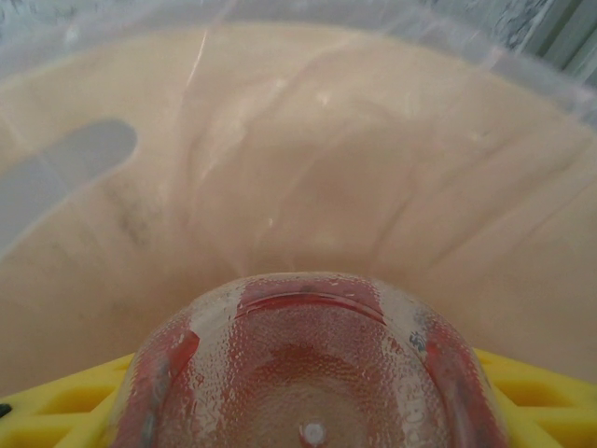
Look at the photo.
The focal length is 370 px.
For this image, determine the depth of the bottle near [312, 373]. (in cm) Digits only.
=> 6.5
